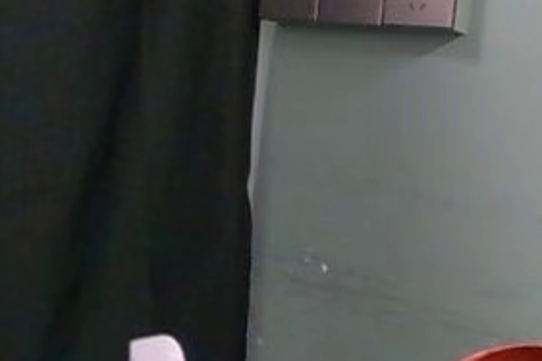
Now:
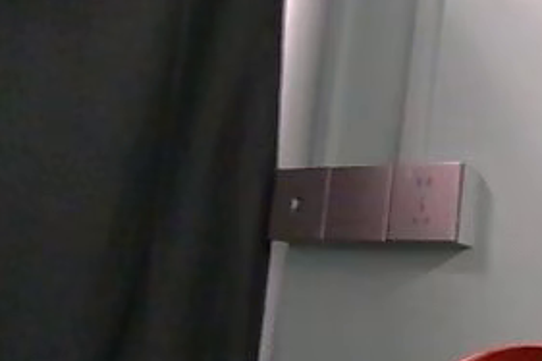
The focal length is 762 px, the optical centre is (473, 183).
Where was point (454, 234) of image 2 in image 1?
[450, 21]
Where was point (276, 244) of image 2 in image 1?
[266, 23]
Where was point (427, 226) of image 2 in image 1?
[423, 12]
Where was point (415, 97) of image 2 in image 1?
out of view
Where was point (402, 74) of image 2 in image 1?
out of view
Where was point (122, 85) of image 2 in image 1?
out of view
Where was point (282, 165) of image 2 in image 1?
out of view
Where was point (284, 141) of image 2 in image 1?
out of view
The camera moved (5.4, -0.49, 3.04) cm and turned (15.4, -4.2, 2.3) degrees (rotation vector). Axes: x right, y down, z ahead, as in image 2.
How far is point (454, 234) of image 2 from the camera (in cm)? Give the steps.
Same point in image 1: (450, 21)
Lens distortion: small
Without the rotation = (450, 21) rotated by (-15.4, 4.2, -2.3) degrees = (504, 228)
Shift in x = 504 - 454 = 50 px
Pixels from centre = 504 - 473 = 31 px
Depth = (focal length * move right - pixels from centre * move ahead) / shift = (762 * 5.4 - 31 * 3.04) / 50 = (4114.8 - 94.24) / 50 = 4020.56 / 50 = 80.4 cm
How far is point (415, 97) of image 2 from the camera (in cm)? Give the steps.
Same point in image 1: out of view, so can't triangulate
Depth by eye ≈ 89.0 cm
